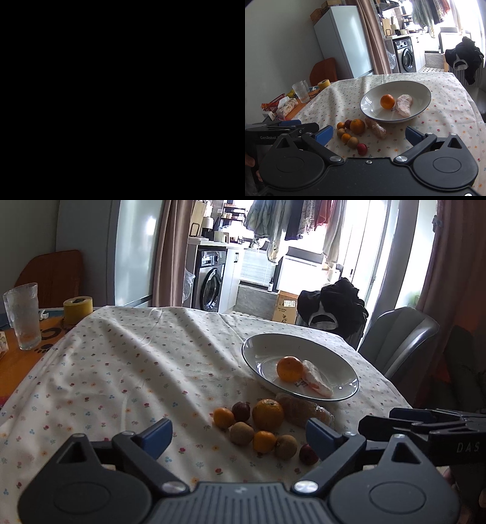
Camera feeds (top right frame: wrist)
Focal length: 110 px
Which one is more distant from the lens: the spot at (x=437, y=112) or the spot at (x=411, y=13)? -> the spot at (x=411, y=13)
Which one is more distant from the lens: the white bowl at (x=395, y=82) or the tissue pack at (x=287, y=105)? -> the tissue pack
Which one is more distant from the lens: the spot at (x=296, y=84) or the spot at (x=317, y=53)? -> the spot at (x=317, y=53)
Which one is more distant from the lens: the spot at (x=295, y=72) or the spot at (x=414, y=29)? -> the spot at (x=414, y=29)
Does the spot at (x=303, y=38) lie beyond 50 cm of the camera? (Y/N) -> Y
